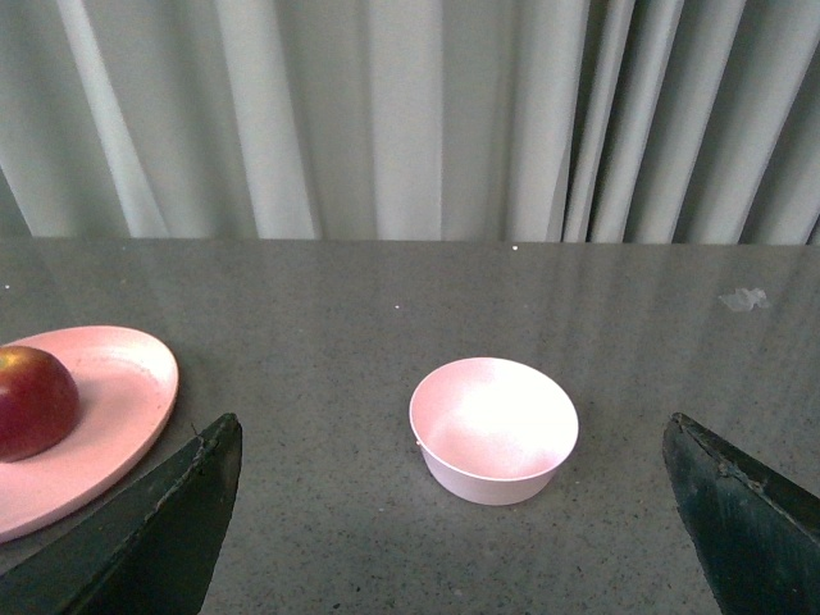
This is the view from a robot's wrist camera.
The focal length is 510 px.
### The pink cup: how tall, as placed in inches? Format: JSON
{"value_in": 1.6}

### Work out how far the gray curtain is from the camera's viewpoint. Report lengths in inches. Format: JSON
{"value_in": 23.9}

